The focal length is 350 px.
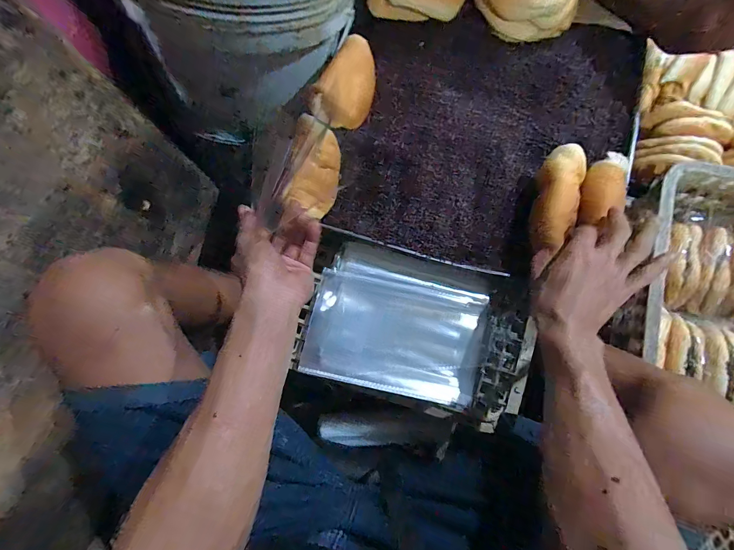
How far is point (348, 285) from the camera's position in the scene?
0.497 meters

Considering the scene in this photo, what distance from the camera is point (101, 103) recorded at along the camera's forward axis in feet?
1.067

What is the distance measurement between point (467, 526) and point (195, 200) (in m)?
0.523

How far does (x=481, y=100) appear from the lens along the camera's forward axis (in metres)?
0.486

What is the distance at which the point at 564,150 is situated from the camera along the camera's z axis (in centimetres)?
43.5

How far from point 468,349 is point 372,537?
244mm

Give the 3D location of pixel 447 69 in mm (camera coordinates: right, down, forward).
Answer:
(114, -292, 496)

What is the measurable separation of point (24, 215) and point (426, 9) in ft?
1.751

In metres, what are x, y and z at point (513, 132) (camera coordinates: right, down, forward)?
(0.201, -0.195, 0.481)

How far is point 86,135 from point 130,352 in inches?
8.02

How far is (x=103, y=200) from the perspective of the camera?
0.368 m

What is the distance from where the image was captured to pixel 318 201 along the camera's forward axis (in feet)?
1.581

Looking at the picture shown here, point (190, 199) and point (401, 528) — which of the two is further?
point (190, 199)

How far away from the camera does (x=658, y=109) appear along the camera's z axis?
671 mm

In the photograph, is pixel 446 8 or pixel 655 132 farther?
pixel 655 132

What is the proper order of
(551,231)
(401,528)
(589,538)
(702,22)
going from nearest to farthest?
1. (589,538)
2. (401,528)
3. (551,231)
4. (702,22)

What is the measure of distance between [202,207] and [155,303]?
0.229 m

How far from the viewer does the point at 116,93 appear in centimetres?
33.8

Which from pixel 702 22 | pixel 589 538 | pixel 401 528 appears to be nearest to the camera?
pixel 589 538

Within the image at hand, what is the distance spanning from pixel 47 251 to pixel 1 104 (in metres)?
0.137

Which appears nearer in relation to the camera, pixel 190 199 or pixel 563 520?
pixel 563 520

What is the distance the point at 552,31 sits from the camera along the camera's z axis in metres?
0.496

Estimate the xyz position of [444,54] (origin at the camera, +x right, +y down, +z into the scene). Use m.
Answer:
(0.110, -0.314, 0.498)
